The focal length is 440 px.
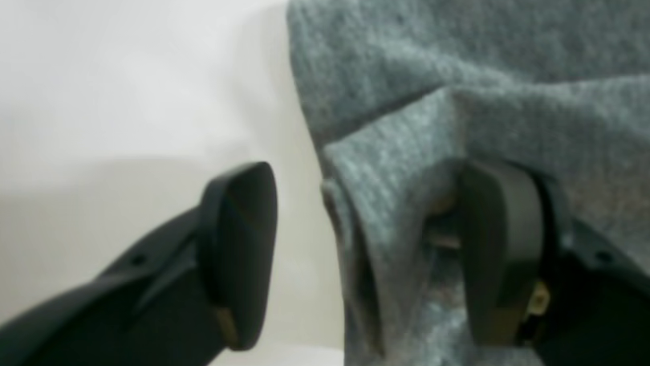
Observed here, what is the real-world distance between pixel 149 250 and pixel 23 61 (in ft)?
0.495

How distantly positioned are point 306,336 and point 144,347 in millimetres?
107

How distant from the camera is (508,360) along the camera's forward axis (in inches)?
4.76

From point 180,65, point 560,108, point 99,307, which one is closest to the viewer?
point 99,307

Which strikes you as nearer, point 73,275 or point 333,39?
point 333,39

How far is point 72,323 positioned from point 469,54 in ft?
0.382

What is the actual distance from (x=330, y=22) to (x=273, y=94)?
32mm

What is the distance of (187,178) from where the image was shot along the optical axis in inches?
7.00

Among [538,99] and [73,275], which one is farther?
[73,275]

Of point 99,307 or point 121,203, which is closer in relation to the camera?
point 99,307

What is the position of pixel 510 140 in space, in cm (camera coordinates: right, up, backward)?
(4.9, 1.1, -11.1)

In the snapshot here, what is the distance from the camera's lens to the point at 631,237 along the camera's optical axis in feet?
0.349

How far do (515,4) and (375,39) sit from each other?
4.1cm

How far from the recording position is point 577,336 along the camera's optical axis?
74 mm

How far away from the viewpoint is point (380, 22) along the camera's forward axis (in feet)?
0.440

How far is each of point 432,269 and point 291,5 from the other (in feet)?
0.305

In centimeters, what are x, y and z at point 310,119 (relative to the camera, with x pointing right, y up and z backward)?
(-0.4, 2.1, -14.8)

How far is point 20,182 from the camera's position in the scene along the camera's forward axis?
211mm

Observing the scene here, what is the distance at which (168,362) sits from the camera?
8.0 centimetres

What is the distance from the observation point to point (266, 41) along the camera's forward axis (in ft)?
0.502

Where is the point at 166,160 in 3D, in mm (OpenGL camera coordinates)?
(-60, 8, -179)

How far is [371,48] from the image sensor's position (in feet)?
0.444

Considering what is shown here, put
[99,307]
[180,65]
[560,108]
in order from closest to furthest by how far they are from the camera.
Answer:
1. [99,307]
2. [560,108]
3. [180,65]
